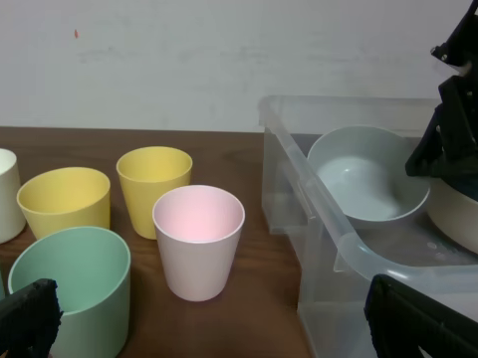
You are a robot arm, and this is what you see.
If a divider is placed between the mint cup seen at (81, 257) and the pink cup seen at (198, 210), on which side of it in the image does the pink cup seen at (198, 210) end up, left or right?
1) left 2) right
2
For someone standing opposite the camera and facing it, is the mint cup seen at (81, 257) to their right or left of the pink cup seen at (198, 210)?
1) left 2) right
2
